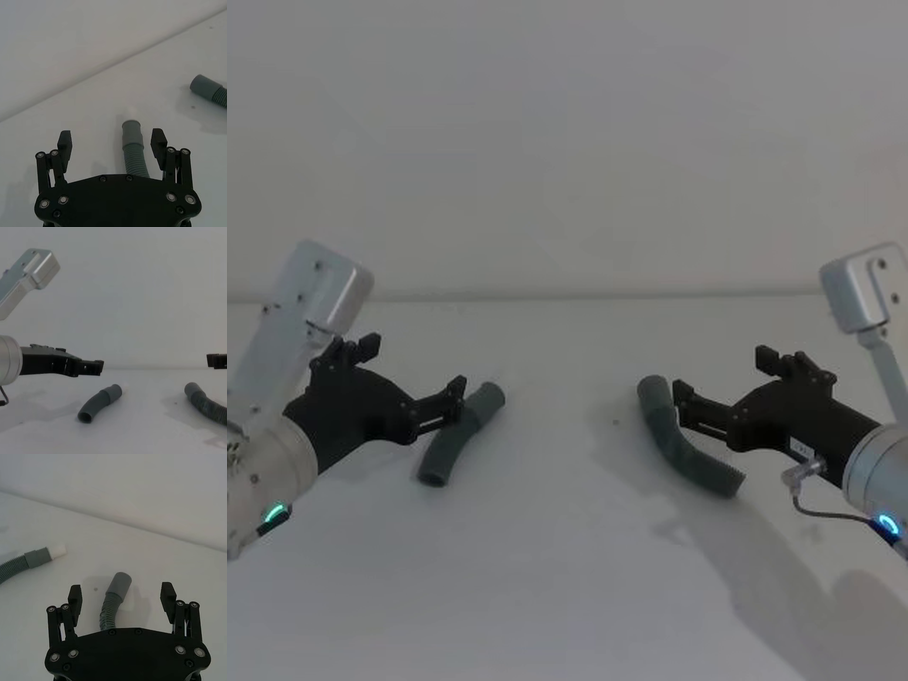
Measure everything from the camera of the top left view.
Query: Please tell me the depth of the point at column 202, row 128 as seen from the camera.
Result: about 0.270 m
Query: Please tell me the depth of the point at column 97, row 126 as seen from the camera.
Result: about 0.264 m
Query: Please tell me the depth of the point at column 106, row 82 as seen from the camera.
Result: about 0.337 m
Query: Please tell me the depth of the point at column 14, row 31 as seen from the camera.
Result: about 0.249 m
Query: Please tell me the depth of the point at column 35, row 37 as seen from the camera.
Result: about 0.271 m
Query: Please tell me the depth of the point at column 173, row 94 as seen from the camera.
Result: about 0.319 m
